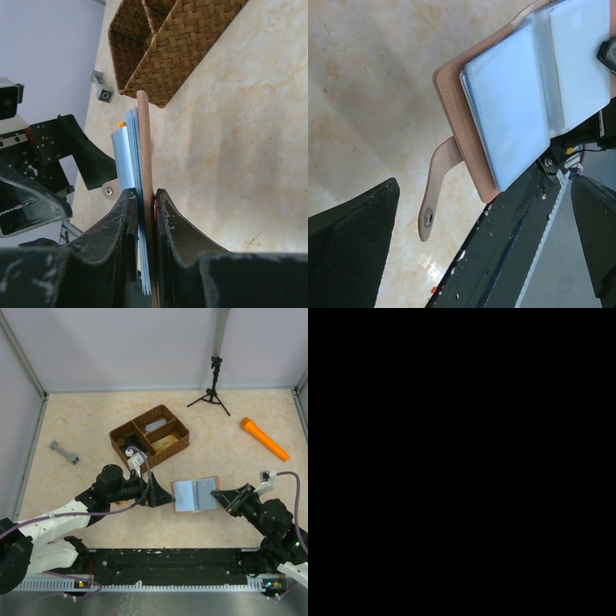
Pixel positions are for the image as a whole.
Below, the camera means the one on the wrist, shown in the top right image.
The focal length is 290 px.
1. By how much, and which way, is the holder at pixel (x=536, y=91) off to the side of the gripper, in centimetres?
right 3.1 centimetres
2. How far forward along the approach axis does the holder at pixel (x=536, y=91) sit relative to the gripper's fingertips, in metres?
0.066 metres
